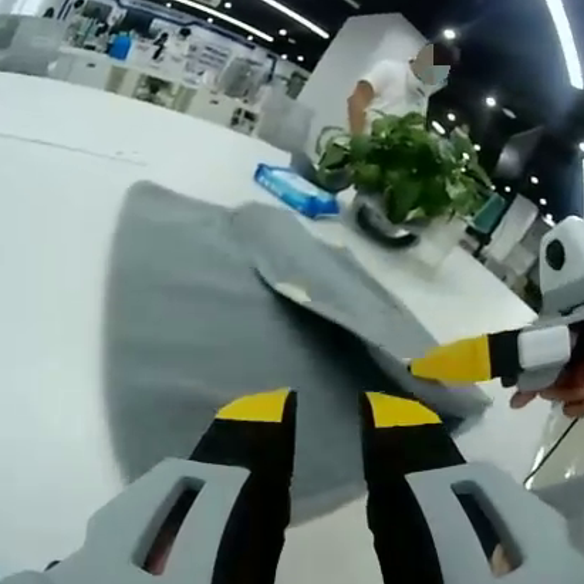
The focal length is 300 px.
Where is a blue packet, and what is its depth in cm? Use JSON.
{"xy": [297, 192], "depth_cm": 54.8}
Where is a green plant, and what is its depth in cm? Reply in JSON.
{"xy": [426, 175], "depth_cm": 54.9}
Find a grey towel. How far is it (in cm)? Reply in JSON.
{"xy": [230, 306], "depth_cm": 23.8}
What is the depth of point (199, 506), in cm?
4.6
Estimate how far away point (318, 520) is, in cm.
11.9
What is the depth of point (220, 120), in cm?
238.2
